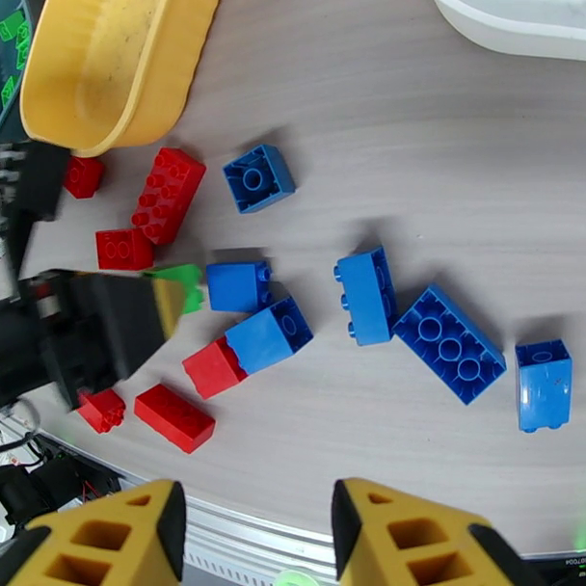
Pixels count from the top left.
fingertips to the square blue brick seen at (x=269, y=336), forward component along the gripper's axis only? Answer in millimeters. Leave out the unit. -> 145
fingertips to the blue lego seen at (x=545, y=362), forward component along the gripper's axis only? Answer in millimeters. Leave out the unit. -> 74
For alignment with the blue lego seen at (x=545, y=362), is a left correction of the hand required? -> No.
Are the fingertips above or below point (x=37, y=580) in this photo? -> Above.
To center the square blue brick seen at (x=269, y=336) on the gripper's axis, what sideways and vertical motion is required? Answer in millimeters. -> right by 1, down by 46
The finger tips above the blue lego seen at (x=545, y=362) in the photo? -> No.
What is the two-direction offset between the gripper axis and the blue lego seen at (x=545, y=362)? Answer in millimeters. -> right by 140, down by 20
